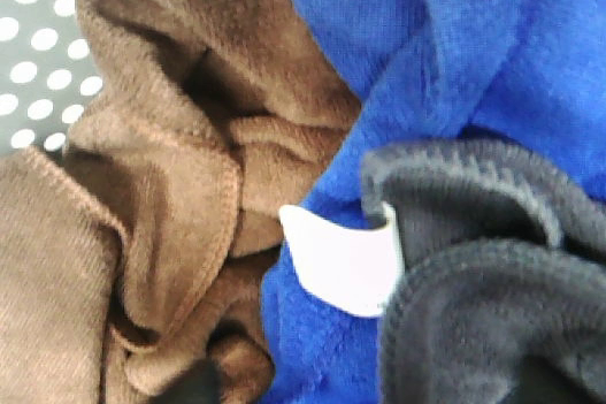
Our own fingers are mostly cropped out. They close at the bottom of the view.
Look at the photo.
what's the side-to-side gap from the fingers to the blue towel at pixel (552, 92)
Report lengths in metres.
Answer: Right 0.036 meters.
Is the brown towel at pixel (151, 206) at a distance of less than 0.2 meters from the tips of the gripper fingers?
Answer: Yes.
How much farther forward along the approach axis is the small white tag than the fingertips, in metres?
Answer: About 0.011 meters.
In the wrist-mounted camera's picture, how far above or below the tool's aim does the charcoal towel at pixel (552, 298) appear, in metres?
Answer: Up 0.022 meters.
